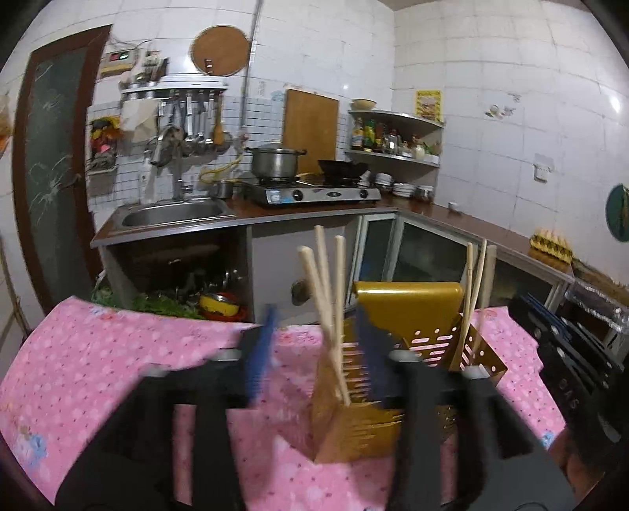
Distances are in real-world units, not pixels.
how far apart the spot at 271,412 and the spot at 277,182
~1.061 m
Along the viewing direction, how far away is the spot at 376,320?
~0.187 m
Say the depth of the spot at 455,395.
~0.062 m
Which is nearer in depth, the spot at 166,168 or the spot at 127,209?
the spot at 127,209
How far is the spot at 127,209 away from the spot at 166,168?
~0.317 m
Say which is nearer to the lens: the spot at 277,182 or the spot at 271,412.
the spot at 271,412
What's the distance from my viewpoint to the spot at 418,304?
~0.186 m
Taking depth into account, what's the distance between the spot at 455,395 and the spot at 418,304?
~0.130 m
